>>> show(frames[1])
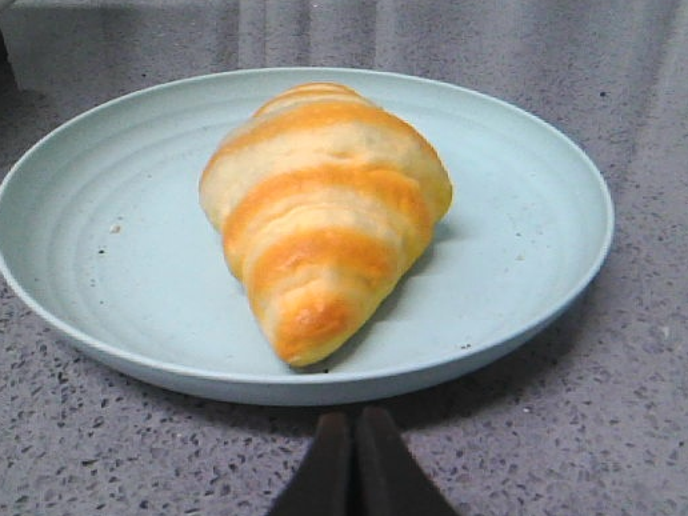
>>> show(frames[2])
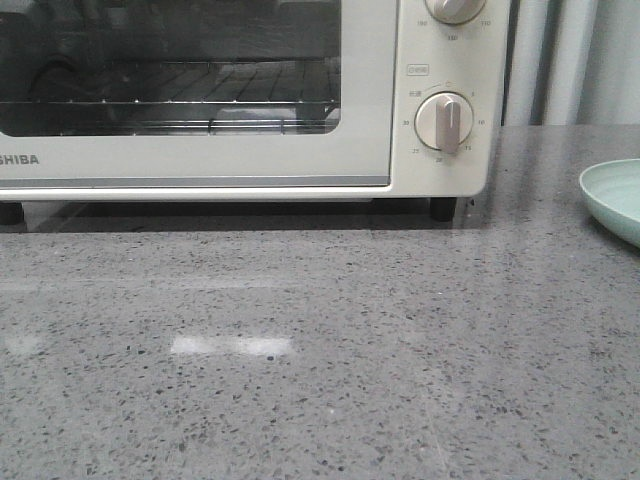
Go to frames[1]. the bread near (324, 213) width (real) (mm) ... 78
